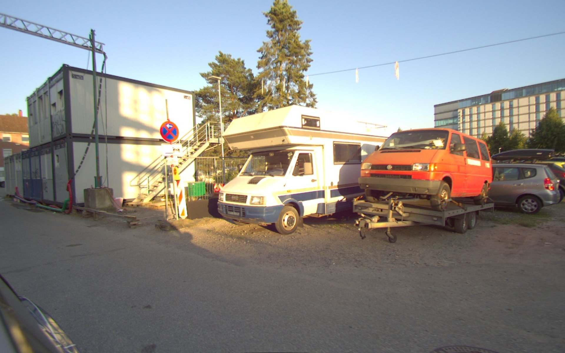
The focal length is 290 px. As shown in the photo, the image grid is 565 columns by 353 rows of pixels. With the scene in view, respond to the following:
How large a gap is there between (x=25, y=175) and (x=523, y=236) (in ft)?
76.5

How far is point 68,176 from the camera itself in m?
11.8

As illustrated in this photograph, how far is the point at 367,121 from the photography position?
30.2 feet

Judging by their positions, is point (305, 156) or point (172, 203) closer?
point (305, 156)

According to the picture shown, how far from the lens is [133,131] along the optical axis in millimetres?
13794

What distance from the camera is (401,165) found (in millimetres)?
6207

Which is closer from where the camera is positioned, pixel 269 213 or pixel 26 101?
pixel 269 213

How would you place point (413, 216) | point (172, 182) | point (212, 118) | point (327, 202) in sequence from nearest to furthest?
point (413, 216) < point (327, 202) < point (172, 182) < point (212, 118)

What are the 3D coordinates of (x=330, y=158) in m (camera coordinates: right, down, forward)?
(1.36, -0.42, 7.59)

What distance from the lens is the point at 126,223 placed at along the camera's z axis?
9328mm

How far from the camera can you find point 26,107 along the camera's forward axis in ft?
53.7

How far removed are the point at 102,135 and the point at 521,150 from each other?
1742 cm

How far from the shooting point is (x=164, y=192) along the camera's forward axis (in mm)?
14939

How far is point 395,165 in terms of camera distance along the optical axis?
6284 millimetres

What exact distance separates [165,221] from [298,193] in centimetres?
467

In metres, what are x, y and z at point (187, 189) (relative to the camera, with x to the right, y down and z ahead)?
(-4.92, 0.76, 15.96)

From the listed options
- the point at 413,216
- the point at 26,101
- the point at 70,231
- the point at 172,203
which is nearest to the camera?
the point at 413,216

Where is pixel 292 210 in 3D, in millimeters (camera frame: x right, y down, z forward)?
(337, 801, 6872)

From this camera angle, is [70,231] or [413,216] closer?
[413,216]

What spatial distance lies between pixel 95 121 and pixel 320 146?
9.00 meters

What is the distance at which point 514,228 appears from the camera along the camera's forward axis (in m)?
7.28

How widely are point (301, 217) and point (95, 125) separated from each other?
34.2ft

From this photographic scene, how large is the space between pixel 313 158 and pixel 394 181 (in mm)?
2231
